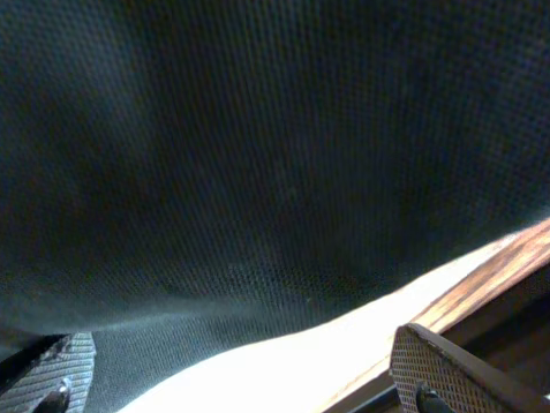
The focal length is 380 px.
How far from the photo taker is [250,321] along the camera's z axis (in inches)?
3.59

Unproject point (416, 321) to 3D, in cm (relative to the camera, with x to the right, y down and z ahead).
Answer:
(4.2, 3.5, 11.7)

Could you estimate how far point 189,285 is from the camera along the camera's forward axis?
78 mm

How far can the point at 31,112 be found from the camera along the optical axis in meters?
0.05

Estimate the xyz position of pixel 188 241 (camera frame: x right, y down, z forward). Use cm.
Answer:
(-1.7, 0.7, 7.2)

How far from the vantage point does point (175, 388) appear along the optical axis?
0.12 meters

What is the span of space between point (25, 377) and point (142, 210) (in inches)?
1.43

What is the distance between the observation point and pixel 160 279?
0.08m

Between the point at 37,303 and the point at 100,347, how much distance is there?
25 millimetres

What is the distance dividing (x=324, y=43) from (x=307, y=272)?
1.84 inches

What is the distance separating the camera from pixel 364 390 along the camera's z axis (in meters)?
0.13

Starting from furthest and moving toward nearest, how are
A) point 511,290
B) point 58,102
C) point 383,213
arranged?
point 511,290 → point 383,213 → point 58,102

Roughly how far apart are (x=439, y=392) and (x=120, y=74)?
8.2 centimetres

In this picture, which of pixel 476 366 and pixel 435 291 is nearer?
pixel 476 366

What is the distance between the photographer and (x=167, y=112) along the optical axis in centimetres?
5.6

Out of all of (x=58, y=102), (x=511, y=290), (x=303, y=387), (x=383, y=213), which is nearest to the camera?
(x=58, y=102)

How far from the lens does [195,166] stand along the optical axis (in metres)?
0.06

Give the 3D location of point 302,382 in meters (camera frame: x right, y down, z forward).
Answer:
(0.010, 0.064, 0.138)

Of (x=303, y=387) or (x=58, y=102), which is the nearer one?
(x=58, y=102)

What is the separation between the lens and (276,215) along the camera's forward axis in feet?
0.24

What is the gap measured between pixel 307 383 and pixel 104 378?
0.07 m

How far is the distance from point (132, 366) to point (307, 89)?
0.296 ft

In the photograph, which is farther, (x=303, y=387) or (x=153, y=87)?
(x=303, y=387)
